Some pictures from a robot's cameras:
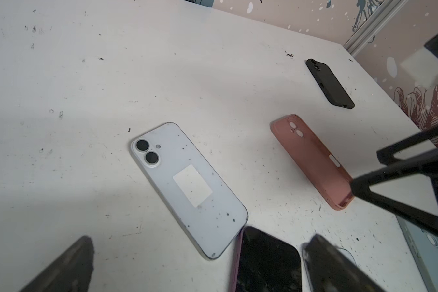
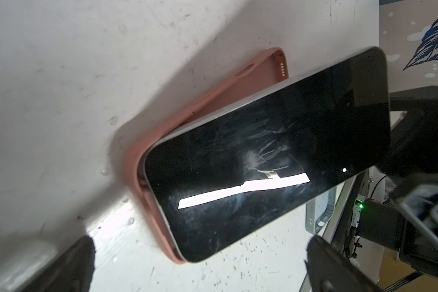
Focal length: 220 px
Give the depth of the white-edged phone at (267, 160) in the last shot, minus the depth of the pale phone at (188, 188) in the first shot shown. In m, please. -0.124 meters
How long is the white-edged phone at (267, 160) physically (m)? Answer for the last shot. 0.146 meters
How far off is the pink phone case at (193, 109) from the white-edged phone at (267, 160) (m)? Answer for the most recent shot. 0.047 meters
